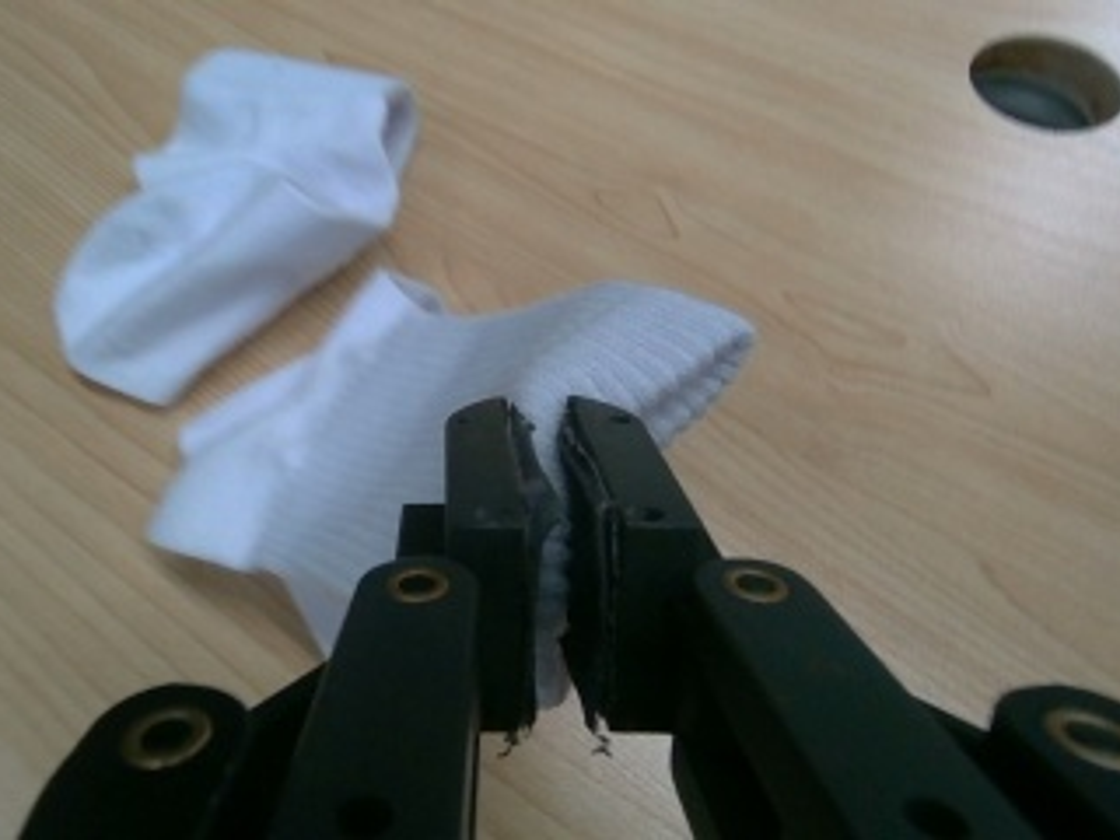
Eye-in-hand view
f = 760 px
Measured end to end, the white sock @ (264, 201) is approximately 12.4 centimetres.
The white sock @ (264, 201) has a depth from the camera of 21.8 centimetres.
